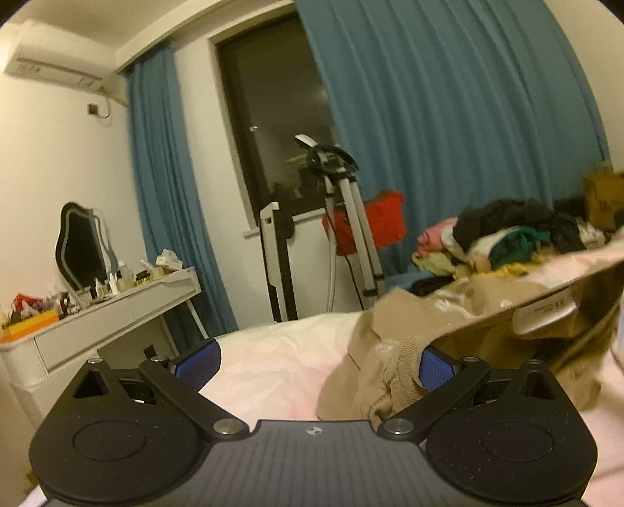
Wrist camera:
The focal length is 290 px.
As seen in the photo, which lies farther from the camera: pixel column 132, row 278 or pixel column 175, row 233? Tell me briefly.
Probably pixel column 175, row 233.
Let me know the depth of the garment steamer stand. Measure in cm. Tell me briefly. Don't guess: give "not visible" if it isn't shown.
It's about 99.0 centimeters away.
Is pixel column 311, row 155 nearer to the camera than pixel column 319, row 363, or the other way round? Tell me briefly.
Pixel column 319, row 363 is the nearer one.
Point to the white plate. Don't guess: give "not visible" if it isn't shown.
not visible
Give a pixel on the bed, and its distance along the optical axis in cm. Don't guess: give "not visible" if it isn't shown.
column 281, row 363, 43.2 centimeters
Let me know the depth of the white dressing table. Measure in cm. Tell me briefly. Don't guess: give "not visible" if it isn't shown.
About 91.7 centimeters.
